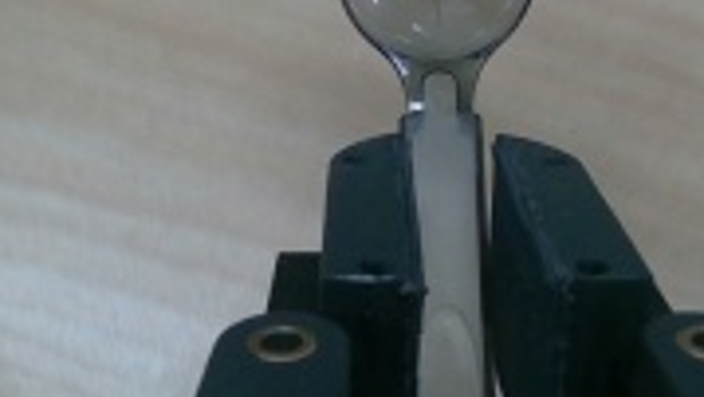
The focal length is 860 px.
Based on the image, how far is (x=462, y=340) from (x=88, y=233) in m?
0.09

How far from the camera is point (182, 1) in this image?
185 mm

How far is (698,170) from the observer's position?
0.510 ft

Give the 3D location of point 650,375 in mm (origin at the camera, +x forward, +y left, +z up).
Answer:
(68, -24, -14)

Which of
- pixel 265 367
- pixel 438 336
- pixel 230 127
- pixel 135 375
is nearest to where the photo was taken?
pixel 265 367

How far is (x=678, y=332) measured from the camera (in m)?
0.07

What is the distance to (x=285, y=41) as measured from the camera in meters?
0.18

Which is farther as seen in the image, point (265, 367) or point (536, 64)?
point (536, 64)

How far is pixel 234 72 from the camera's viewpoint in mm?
175

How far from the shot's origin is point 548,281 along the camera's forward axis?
7.5 cm

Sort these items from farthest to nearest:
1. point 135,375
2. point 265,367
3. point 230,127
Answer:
1. point 230,127
2. point 135,375
3. point 265,367

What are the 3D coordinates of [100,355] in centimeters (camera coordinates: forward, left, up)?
(14.9, 4.3, -2.7)

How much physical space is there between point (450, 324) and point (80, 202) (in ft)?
0.32

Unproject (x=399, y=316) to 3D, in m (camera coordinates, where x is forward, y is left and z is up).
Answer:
(0.075, -0.004, -0.010)

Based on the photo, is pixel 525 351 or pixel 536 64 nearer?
pixel 525 351

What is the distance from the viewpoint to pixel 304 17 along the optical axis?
0.18 metres

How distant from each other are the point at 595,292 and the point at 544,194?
0.056 ft

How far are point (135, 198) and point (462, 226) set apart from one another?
3.42 inches

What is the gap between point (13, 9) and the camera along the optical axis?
0.19 metres

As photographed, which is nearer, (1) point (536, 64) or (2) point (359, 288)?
(2) point (359, 288)

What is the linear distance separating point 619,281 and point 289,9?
0.12 m

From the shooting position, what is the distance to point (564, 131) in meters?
0.16

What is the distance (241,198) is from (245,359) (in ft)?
0.31
